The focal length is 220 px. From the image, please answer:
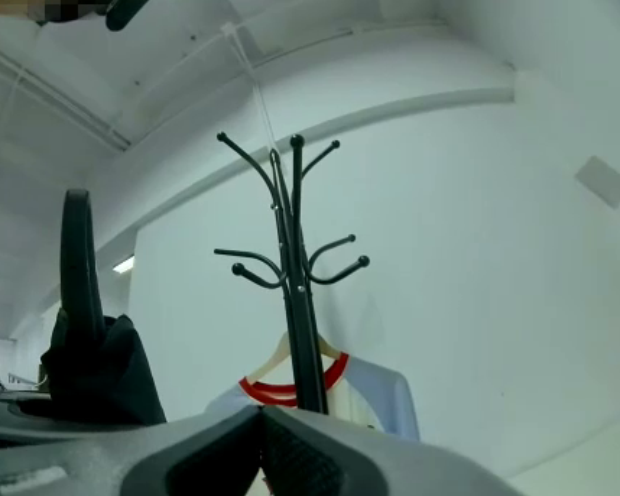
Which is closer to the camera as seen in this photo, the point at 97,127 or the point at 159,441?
the point at 159,441

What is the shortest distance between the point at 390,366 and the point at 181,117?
7.954ft

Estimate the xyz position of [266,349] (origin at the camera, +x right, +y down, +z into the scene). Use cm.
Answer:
(-14.1, 34.5, 68.2)

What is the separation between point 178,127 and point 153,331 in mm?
1770

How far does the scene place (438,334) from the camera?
1.923ft

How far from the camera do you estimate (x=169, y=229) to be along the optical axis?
45.31 inches

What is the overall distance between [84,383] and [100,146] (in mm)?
3275

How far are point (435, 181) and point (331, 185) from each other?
40.3cm

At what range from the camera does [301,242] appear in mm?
463

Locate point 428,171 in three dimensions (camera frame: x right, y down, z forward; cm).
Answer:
(46.6, -30.8, 84.4)

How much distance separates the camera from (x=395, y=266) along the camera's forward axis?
71.3 cm

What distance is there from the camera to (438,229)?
2.404 feet

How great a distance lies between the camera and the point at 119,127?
175.7 cm

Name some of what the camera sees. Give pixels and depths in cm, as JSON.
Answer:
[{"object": "rack", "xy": [298, 285], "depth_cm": 41.4}]

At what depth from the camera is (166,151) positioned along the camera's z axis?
5.120 ft

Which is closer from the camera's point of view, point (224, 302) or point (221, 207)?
point (224, 302)

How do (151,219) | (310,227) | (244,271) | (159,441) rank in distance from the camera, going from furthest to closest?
(151,219) > (310,227) > (244,271) > (159,441)

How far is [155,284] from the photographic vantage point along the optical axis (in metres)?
0.993
